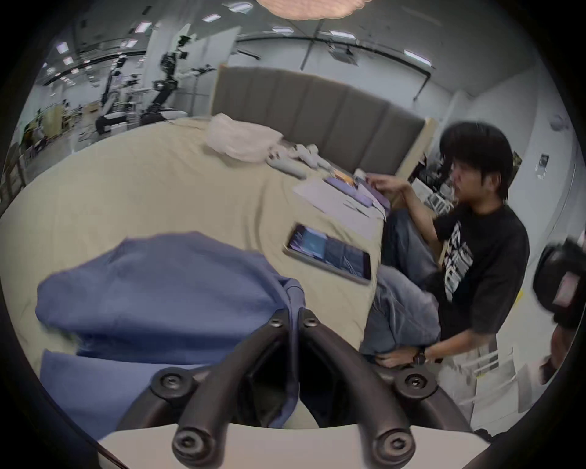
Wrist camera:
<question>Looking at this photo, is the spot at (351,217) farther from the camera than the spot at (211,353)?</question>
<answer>yep</answer>
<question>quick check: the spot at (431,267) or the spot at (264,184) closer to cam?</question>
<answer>the spot at (264,184)</answer>
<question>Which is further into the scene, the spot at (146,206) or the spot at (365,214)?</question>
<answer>the spot at (365,214)</answer>
